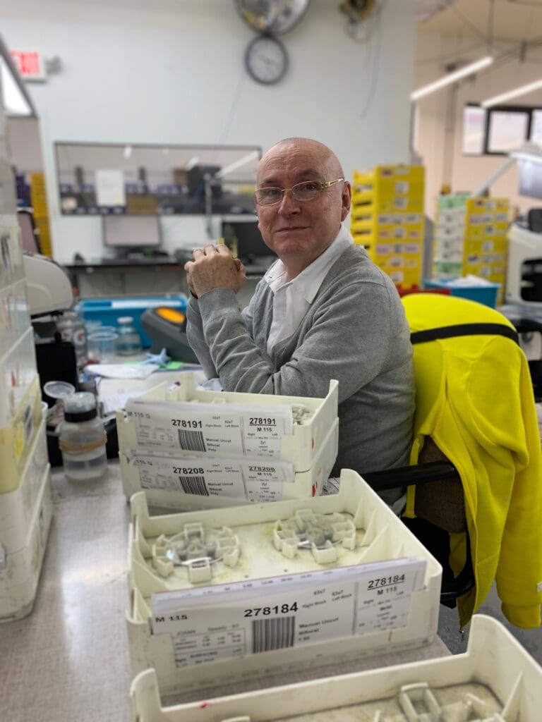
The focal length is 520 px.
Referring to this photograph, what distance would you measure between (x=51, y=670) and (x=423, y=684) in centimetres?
41

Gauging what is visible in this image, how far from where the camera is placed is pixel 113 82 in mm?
4730

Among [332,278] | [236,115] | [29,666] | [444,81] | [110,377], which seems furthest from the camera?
[444,81]

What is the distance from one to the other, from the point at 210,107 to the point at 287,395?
4780 mm

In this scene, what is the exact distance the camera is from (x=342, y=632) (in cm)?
54

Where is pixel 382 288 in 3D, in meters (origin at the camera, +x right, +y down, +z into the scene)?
(0.22, -0.14, 1.02)

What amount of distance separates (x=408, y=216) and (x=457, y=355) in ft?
11.1

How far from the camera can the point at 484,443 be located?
103cm

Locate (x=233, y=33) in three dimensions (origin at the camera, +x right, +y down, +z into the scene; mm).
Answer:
(-346, -3060, 4855)

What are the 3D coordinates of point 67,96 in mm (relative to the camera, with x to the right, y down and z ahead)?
(-1827, -2378, 4668)

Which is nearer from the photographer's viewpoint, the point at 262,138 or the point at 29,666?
the point at 29,666

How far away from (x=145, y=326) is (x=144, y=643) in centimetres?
170

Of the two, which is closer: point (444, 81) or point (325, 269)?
point (325, 269)

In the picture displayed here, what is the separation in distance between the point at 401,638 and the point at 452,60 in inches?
391

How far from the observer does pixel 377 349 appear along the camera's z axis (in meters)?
0.98

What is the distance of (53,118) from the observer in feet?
15.4

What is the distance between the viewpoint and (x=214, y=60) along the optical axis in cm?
488

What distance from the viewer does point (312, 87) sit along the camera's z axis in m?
5.06

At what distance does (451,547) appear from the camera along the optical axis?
3.80 feet

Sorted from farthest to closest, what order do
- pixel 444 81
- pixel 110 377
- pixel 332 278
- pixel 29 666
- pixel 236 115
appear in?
pixel 444 81 → pixel 236 115 → pixel 110 377 → pixel 332 278 → pixel 29 666

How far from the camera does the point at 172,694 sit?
0.52m

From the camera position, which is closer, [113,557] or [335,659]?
[335,659]

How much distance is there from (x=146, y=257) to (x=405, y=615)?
15.4 feet
